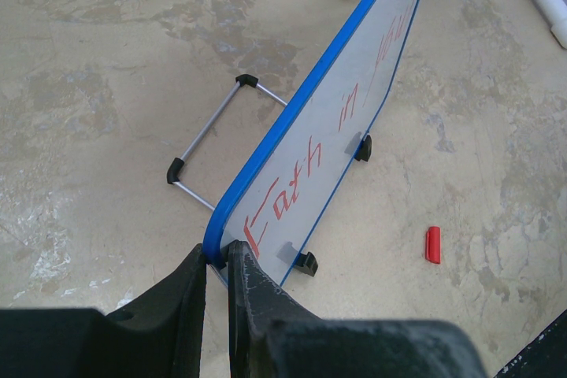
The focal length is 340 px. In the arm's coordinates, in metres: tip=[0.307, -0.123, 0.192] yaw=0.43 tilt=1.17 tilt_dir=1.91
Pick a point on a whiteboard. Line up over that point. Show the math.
Whiteboard: at (272, 205)
Spot straight below the gripper: (190, 276)
Gap right in the picture ≈ 0.026 m
Gap up in the picture ≈ 0.023 m
Picture right, in the arm's axes = (cos(yaw), sin(yaw)) = (cos(0.43), sin(0.43)) = (0.909, 0.417)
Picture up, in the arm's axes = (-sin(yaw), cos(yaw)) = (-0.417, 0.909)
Move = gap right × picture right + gap up × picture up = 0.026 × (0.909, 0.417) + 0.023 × (-0.417, 0.909) = (0.014, 0.032) m
Target = tip + move = (0.307, -0.123) + (0.014, 0.032) = (0.321, -0.091) m
Length of the move = √(0.014² + 0.032²) = 0.035 m
Already lined up (within 0.02 m)? 0.035 ≥ 0.02, so no
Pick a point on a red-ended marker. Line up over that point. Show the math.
Red-ended marker: at (434, 230)
Spot straight below the gripper: (190, 276)
Gap right in the picture ≈ 0.275 m
Gap up in the picture ≈ 0.055 m
Picture right, in the arm's axes = (cos(yaw), sin(yaw)) = (cos(0.43), sin(0.43)) = (0.909, 0.417)
Picture up, in the arm's axes = (-sin(yaw), cos(yaw)) = (-0.417, 0.909)
Move = gap right × picture right + gap up × picture up = 0.275 × (0.909, 0.417) + 0.055 × (-0.417, 0.909) = (0.227, 0.165) m
Target = tip + move = (0.307, -0.123) + (0.227, 0.165) = (0.534, 0.042) m
Length of the move = √(0.227² + 0.165²) = 0.281 m
Already lined up (within 0.02 m)? 0.281 ≥ 0.02, so no
